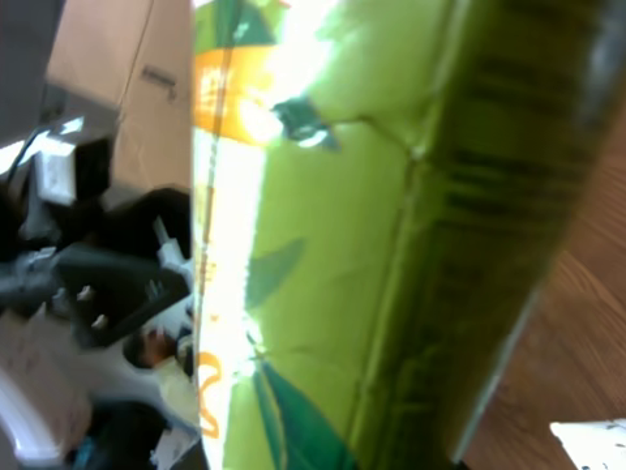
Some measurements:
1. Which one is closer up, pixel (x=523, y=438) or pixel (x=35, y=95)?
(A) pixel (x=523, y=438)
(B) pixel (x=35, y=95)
A
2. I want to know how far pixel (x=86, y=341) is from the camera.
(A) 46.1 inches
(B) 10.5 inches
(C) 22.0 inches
B
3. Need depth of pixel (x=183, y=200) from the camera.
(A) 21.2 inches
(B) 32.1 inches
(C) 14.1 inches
C
